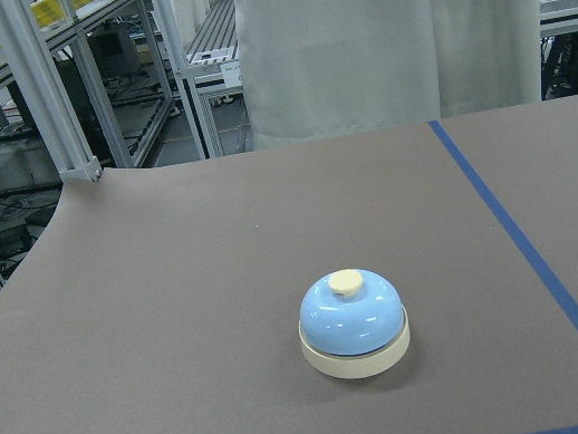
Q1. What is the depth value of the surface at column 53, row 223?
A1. about 52.4 cm

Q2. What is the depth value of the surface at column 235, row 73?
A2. about 111.3 cm

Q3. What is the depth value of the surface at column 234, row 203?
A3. about 49.8 cm

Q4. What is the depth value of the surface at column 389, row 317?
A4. about 28.2 cm

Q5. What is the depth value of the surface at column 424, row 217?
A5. about 41.6 cm

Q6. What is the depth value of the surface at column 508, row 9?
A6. about 99.7 cm

